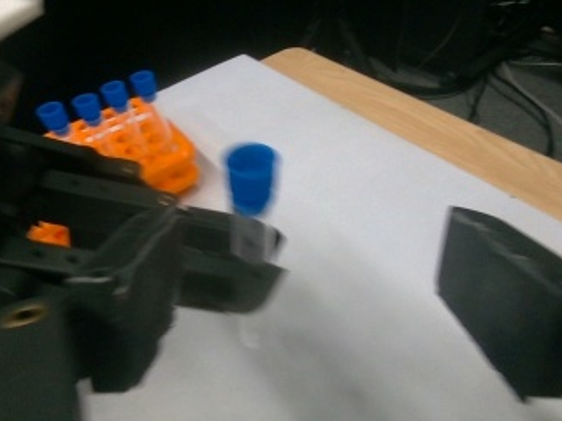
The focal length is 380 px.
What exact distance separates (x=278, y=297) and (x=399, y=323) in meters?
0.086

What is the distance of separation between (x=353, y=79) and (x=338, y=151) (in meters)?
0.180

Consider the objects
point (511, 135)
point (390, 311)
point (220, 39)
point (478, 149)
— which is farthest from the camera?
point (511, 135)

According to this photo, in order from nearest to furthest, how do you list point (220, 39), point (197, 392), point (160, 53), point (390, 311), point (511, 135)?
point (197, 392)
point (390, 311)
point (160, 53)
point (220, 39)
point (511, 135)

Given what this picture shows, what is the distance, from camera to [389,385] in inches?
9.25

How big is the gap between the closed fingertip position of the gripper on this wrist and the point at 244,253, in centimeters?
3.3

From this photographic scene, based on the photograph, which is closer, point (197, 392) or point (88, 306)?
point (88, 306)

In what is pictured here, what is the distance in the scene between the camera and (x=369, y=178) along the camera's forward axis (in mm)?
358

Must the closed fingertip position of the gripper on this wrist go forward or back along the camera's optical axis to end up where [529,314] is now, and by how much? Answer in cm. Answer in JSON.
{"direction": "back", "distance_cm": 4.3}

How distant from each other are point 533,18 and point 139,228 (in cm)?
208.2

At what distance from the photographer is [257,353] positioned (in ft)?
0.834

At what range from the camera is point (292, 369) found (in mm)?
246

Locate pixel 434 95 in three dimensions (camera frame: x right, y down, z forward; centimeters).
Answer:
(62.0, -46.6, 155.4)

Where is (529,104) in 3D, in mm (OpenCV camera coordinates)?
(950, -407, 1473)

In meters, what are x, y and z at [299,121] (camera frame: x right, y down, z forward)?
(0.020, -0.099, 0.428)

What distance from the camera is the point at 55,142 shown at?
0.156m

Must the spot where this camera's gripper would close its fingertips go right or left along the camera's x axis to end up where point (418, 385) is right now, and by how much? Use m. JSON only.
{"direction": "right", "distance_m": 0.078}

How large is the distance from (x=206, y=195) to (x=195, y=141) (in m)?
0.089

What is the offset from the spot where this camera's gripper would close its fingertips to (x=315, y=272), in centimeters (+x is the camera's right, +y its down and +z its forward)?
(2.0, 4.1, 18.0)

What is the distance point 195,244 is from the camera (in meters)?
0.149

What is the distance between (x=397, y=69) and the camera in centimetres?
152.1

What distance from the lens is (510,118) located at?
1.430 meters

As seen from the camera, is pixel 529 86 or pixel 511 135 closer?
pixel 511 135

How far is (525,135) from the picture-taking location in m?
1.354

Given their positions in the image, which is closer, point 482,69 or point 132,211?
point 132,211

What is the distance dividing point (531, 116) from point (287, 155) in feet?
4.639

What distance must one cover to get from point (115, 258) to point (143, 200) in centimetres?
9.3
